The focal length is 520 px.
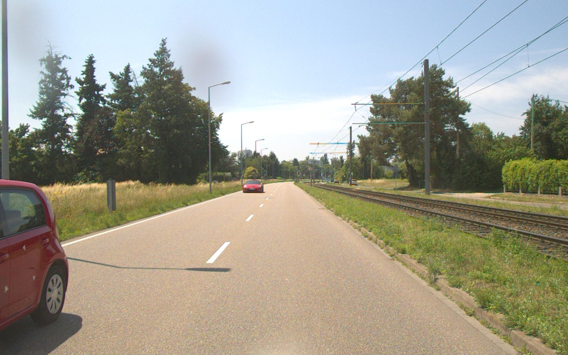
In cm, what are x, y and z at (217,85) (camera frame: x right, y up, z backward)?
(-522, 689, -4119)

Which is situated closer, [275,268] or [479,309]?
[479,309]

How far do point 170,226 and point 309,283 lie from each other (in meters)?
9.63

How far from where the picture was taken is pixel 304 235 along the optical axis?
14.2 meters

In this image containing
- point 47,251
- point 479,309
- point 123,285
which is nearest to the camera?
point 47,251

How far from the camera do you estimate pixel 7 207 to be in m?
4.69

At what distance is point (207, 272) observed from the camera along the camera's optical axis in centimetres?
853

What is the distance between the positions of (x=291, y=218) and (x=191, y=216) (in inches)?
158

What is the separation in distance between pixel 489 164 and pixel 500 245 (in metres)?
52.3

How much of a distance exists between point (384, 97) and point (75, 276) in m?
76.3

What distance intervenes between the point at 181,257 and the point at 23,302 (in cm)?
527

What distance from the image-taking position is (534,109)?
61.3 meters

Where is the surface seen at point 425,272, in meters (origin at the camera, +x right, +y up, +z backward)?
(2.24, -1.43, -8.21)

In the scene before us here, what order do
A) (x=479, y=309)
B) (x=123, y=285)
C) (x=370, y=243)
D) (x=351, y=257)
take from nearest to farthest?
(x=479, y=309) < (x=123, y=285) < (x=351, y=257) < (x=370, y=243)

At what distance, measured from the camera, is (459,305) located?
630cm

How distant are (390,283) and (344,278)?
0.76 meters

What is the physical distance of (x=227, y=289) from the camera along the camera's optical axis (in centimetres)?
725

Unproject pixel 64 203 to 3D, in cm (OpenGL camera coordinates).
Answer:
(-250, -28, -601)

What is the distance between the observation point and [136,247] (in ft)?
38.1

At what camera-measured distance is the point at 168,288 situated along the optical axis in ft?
24.1

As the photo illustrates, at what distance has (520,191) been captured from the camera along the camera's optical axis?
43.2m

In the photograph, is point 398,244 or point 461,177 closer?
point 398,244

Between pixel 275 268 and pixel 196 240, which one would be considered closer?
pixel 275 268
